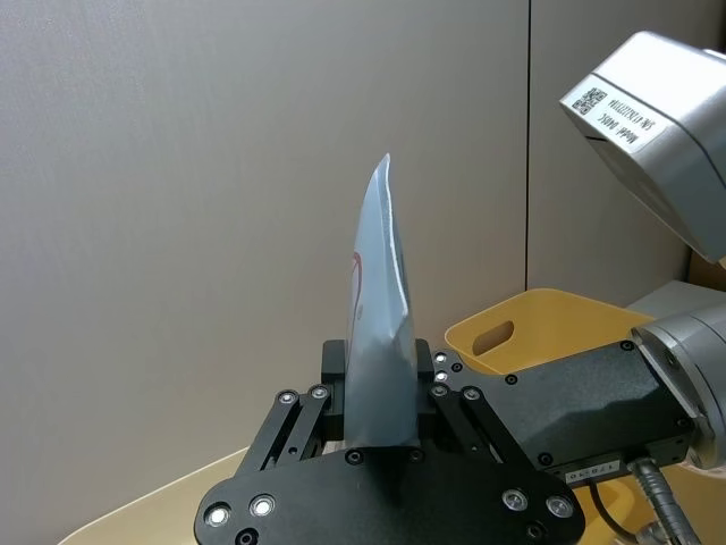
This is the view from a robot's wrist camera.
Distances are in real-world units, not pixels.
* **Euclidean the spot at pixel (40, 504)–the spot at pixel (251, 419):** 6.9 inches
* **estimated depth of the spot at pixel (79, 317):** 13.2 inches
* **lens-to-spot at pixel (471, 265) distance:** 21.4 inches
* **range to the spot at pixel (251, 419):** 17.2 inches
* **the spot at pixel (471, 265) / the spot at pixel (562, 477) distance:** 15.5 inches
